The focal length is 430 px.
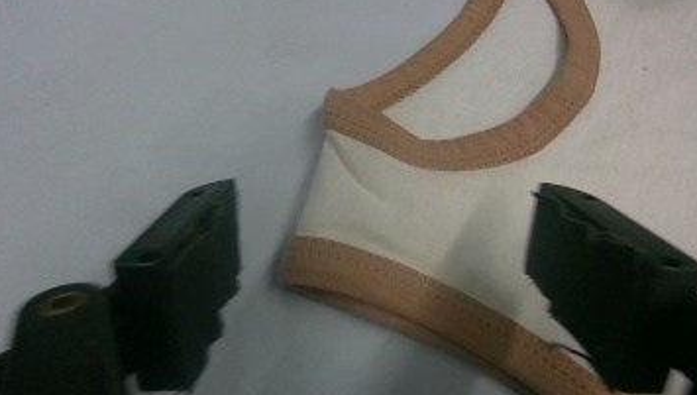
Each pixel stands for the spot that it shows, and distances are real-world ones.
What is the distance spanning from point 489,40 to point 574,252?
0.329 ft

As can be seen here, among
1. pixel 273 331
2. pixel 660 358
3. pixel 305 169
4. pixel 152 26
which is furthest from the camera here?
pixel 152 26

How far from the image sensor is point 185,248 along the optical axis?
0.070 m

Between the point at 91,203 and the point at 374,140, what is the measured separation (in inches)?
3.30

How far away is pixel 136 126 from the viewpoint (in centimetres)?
13.2

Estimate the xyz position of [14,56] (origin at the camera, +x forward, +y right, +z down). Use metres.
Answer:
(0.144, -0.114, -0.048)

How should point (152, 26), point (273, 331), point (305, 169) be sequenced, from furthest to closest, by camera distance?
point (152, 26)
point (305, 169)
point (273, 331)

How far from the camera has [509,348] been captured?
0.105 metres

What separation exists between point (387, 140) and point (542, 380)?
76 mm

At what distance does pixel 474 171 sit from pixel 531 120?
28 millimetres

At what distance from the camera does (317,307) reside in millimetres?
109

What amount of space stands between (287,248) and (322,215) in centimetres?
1.6

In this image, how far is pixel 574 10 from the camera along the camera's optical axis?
161 millimetres

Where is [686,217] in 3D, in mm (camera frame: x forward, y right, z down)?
(124, 98, 6)

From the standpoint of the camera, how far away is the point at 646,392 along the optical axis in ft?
0.224

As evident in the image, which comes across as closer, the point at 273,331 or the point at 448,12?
the point at 273,331

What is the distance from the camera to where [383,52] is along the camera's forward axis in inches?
5.85

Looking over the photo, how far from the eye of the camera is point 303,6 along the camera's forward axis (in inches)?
6.20

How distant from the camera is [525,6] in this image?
0.161 meters

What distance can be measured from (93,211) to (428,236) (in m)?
0.095

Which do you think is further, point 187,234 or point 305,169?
point 305,169

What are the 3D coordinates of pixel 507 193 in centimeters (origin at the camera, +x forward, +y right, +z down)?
(12.5, 4.7, -0.1)

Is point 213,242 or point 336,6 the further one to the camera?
point 336,6
